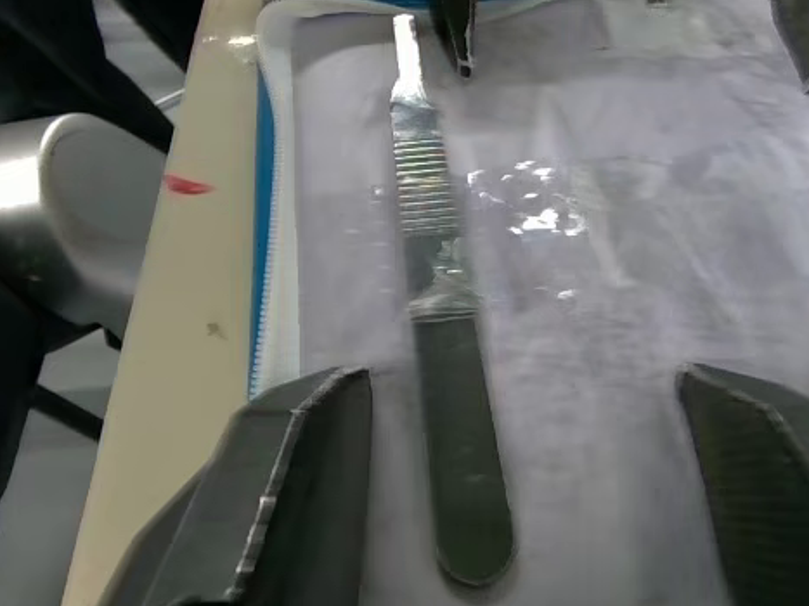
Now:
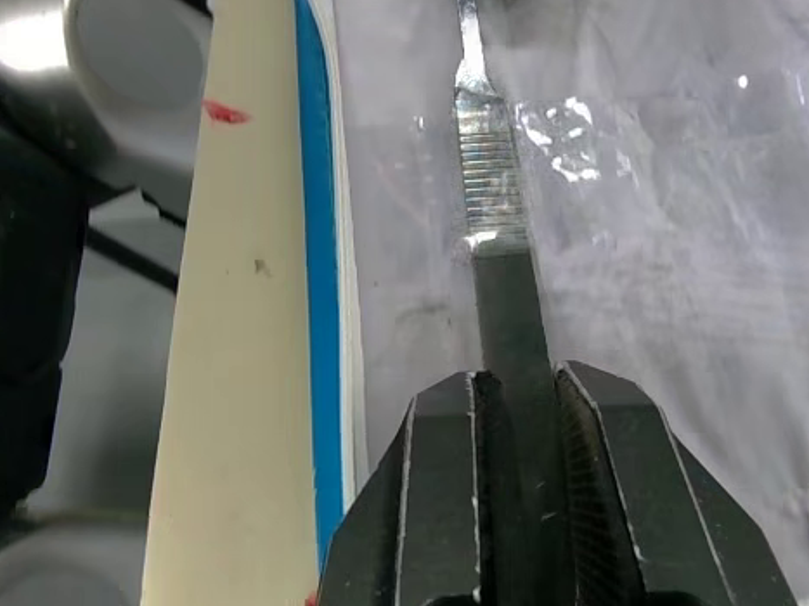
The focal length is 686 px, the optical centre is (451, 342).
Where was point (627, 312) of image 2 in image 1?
[590, 365]
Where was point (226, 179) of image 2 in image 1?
[176, 246]
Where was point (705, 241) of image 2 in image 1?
[669, 294]
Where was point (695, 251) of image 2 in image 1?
[659, 304]
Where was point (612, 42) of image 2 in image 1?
[565, 117]
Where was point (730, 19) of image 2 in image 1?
[679, 97]
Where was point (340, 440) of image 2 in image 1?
hidden
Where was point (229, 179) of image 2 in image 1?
[180, 246]
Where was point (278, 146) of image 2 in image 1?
[232, 215]
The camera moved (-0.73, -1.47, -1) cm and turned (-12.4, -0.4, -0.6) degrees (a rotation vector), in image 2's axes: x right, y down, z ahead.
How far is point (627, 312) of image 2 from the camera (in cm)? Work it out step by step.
Same point in image 1: (590, 365)
Lens distortion: small
Corrected for the turn = (590, 365) rotated by (12.4, 0.4, 0.6) degrees = (598, 217)
Disparity in y = 217 - 312 = -95 px
Pixels from centre = 217 - 342 = -125 px
Depth = (focal length * move down - pixels from centre * move ahead) / disparity = (686 * (-1.47) - (-125) * (-1)) / (-95) = (-1008.42 - 125) / (-95) = -1133.42 / (-95) = 11.9 cm
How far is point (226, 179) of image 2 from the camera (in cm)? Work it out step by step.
Same point in image 1: (176, 246)
Lens distortion: small
Corrected for the turn = (176, 246) rotated by (12.4, 0.4, 0.6) degrees = (168, 85)
Disparity in y = 85 - 179 = -94 px
Pixels from centre = 85 - 342 = -257 px
Depth = (focal length * move down - pixels from centre * move ahead) / disparity = (686 * (-1.47) - (-257) * (-1)) / (-94) = (-1008.42 - 257) / (-94) = -1265.42 / (-94) = 13.5 cm
